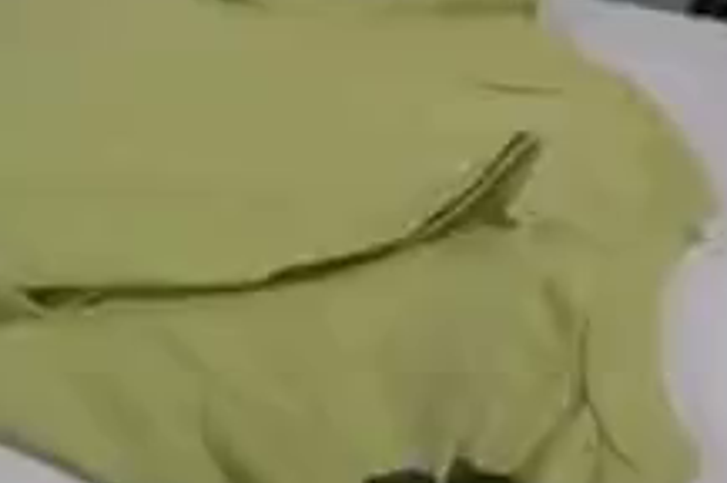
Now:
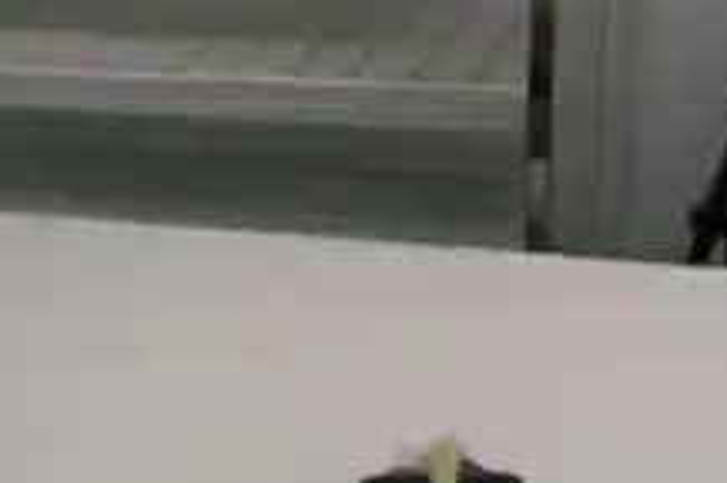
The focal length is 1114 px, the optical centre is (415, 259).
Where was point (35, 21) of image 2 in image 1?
out of view
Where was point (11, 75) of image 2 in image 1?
out of view
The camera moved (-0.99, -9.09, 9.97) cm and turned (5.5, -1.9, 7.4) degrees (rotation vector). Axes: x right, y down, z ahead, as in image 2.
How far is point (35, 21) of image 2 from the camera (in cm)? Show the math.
In image 1: out of view, so can't triangulate
Estimated depth ~ 118.2 cm
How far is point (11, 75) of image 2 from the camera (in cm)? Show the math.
In image 1: out of view, so can't triangulate
Estimated depth ~ 102.0 cm
